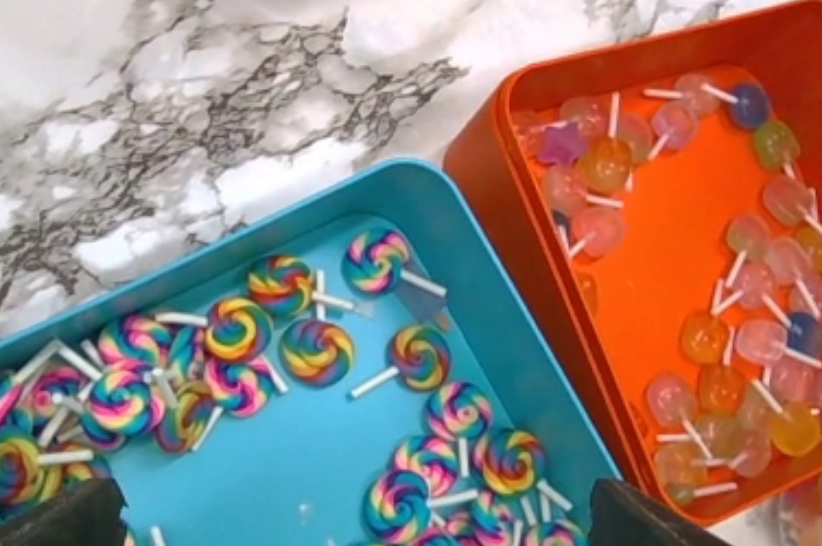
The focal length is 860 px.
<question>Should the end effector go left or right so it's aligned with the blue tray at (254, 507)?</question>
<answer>left</answer>
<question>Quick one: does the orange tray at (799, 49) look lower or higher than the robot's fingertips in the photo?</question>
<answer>higher</answer>
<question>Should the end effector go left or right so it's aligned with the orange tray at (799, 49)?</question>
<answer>right</answer>
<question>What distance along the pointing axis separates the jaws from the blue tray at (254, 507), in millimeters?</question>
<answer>88mm</answer>
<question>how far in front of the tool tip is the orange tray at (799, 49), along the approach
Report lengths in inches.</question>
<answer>11.4in</answer>
